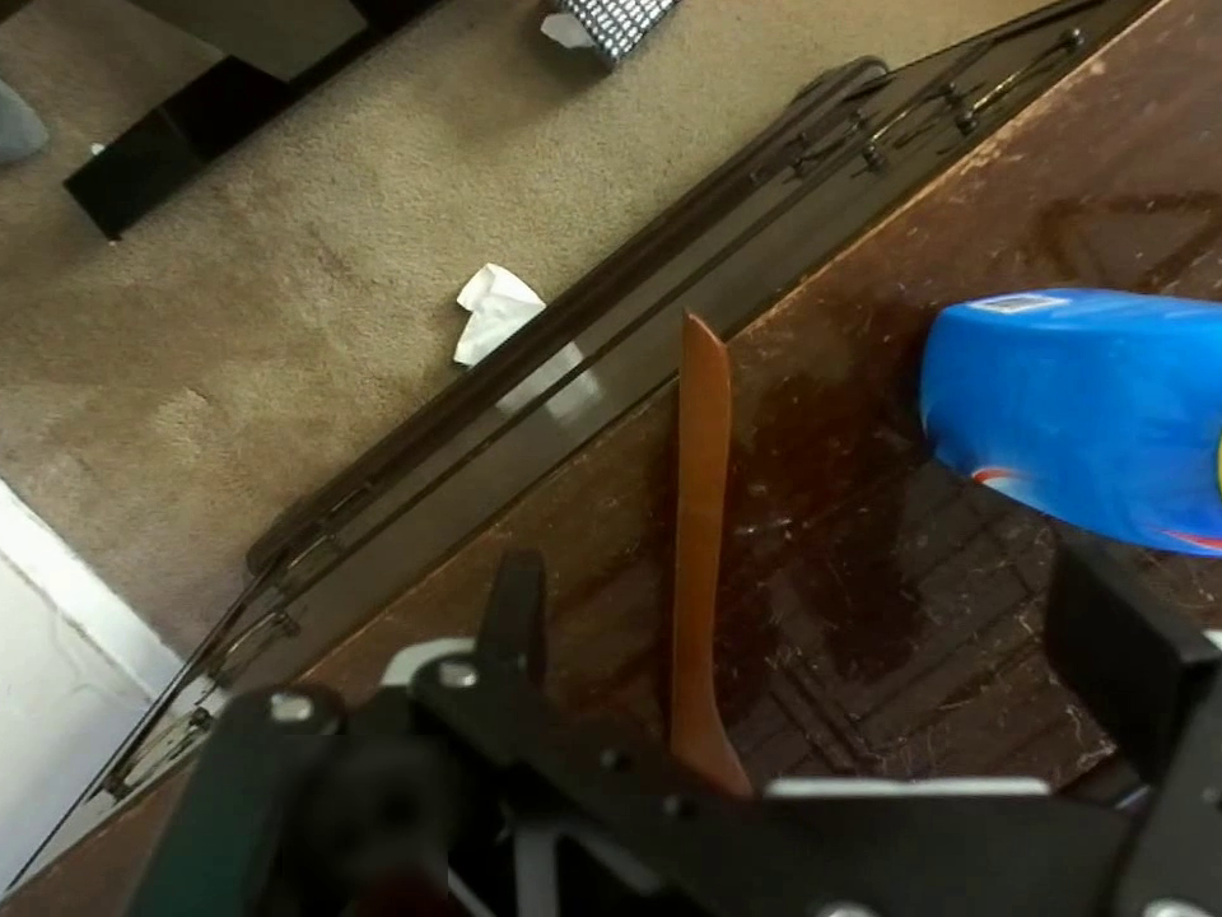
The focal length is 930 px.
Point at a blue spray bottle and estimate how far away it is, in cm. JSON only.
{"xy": [1091, 414], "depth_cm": 29.7}
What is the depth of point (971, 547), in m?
0.429
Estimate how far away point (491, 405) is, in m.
1.013
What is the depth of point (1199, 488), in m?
0.274
